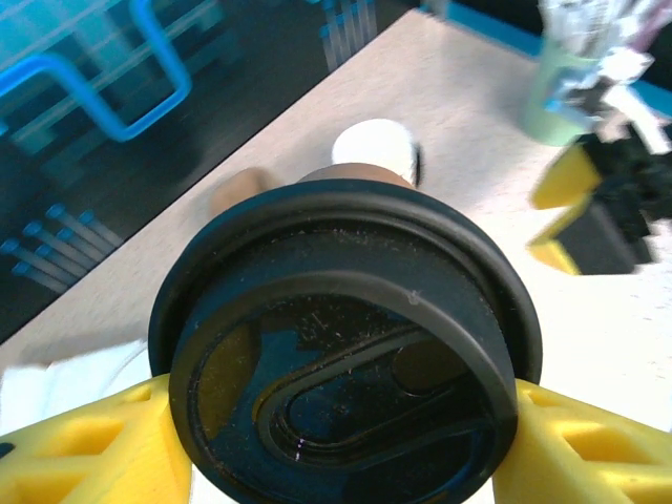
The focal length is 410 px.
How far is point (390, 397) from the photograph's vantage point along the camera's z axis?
8.3 cm

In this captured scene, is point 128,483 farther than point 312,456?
No

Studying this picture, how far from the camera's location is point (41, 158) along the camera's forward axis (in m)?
0.516

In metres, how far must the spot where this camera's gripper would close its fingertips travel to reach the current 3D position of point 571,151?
0.340

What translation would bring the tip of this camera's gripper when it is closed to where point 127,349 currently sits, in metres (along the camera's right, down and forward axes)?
(-0.274, 0.093, 0.437)

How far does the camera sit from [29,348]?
619mm

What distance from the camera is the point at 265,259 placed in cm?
7.4

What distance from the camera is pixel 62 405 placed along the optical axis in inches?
20.59

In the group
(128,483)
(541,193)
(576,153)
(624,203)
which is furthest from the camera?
(541,193)

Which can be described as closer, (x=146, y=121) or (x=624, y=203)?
(x=624, y=203)

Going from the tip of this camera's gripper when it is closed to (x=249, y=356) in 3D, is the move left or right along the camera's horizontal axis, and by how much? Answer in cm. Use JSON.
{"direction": "left", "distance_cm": 1.8}

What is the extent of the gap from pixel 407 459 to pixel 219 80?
25.70 inches

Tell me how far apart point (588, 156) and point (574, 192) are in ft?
0.111

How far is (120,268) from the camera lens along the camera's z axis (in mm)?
660

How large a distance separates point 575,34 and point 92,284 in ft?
2.510

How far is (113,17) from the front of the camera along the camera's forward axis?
48.0 centimetres

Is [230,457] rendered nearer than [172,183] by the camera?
Yes

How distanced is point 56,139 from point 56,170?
0.045 m

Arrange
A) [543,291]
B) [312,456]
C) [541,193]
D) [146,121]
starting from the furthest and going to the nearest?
[146,121] > [543,291] > [541,193] > [312,456]

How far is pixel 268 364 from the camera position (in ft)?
0.263

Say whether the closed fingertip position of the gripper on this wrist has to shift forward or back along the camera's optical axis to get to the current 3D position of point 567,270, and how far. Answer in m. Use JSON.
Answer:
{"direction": "forward", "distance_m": 0.198}

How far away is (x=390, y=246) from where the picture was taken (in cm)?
7.5

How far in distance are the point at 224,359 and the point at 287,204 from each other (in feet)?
0.103

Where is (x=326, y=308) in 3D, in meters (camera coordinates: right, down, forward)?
(-0.002, 0.010, 0.074)

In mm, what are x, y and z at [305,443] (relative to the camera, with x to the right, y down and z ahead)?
(-7, 42, 88)

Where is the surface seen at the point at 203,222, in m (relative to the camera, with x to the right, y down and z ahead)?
(-0.219, -0.048, 0.674)

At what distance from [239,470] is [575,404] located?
0.070 metres
